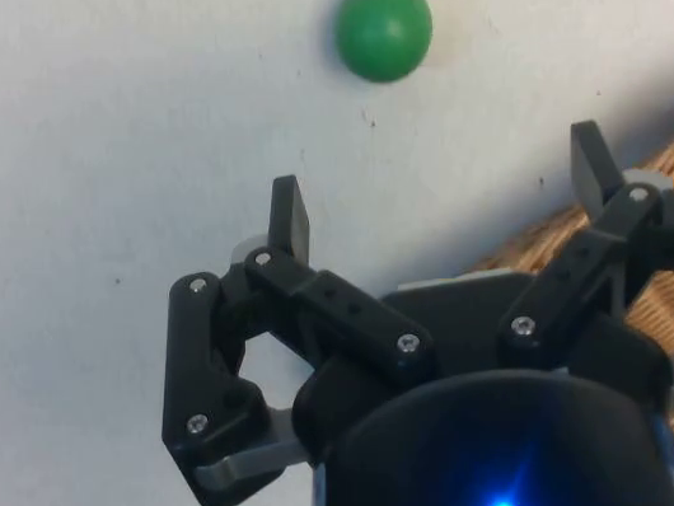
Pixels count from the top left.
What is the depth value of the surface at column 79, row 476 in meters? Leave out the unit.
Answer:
0.534
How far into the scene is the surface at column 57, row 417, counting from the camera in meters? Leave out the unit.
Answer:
0.502
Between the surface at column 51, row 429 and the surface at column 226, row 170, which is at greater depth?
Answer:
surface at column 51, row 429
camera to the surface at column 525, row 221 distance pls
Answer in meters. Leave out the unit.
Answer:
0.423
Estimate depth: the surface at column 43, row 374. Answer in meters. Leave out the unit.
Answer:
0.480
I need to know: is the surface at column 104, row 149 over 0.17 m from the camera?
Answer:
yes
